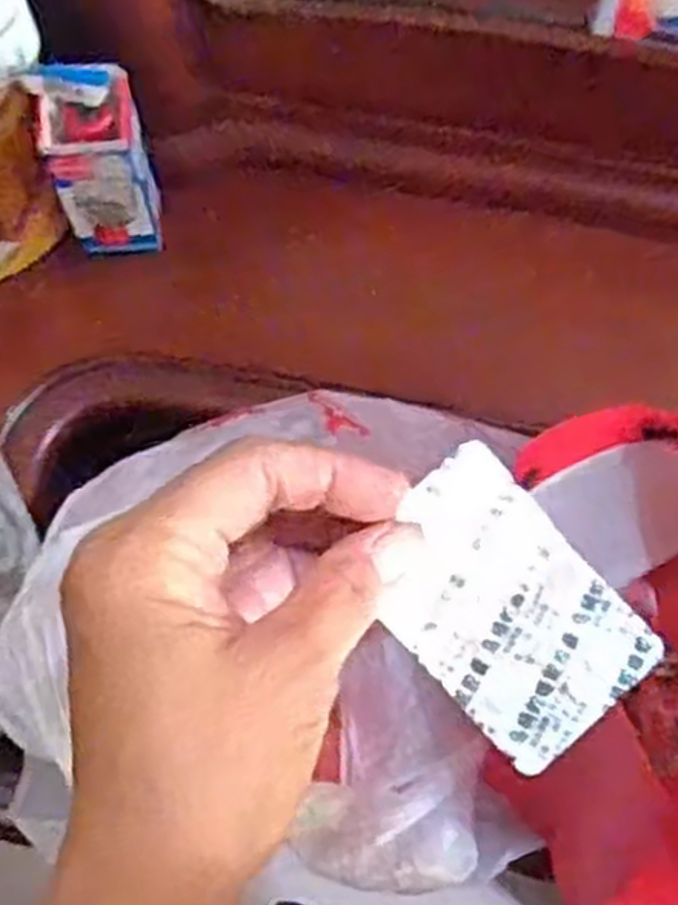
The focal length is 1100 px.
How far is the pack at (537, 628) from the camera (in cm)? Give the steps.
Edges: (402, 497), (602, 718)
Real size ~ 8.9 cm
Apparent size = sqrt((602 - 402)**2 + (718 - 497)**2) = 298 px
Distance from the camera = focal length * real size / apparent size = 1100 * 8.9 / 298 = 32.9 cm
